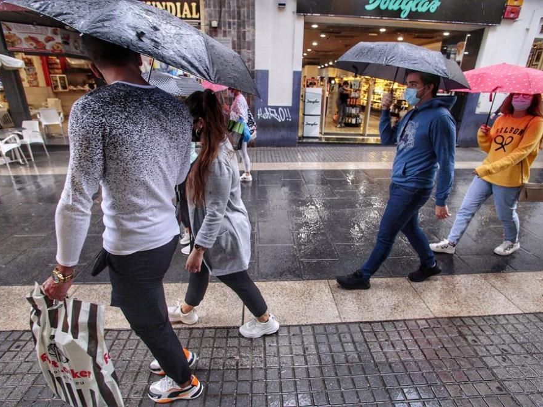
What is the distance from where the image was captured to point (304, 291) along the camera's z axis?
9.96 ft

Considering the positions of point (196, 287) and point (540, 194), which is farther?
point (540, 194)

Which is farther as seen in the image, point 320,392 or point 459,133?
point 459,133

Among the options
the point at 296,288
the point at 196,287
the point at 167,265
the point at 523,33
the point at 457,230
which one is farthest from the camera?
the point at 523,33

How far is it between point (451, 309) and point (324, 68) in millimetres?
11700

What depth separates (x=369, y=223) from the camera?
4.50 meters

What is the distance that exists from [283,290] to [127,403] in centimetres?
150

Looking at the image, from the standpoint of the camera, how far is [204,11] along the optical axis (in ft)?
26.6

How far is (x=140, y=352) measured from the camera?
2.33 meters

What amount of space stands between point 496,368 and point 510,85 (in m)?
2.27

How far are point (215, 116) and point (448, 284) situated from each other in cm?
279

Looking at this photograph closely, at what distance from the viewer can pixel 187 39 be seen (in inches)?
52.6

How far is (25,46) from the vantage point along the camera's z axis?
857 centimetres

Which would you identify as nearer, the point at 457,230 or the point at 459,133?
the point at 457,230

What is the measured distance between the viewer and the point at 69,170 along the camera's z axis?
1254 millimetres

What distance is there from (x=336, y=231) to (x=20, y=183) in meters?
5.71

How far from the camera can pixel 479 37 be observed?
8891 mm

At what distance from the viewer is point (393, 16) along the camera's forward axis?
27.1ft

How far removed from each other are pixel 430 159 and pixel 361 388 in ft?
5.70

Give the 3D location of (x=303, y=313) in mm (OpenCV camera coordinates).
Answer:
(268, 927, 2739)

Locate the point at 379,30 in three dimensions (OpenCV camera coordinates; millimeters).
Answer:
(3253, -5221, 9814)

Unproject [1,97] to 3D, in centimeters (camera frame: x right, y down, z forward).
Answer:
(-728, -285, 899)

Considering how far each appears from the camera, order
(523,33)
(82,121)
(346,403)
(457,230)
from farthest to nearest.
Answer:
(523,33), (457,230), (346,403), (82,121)
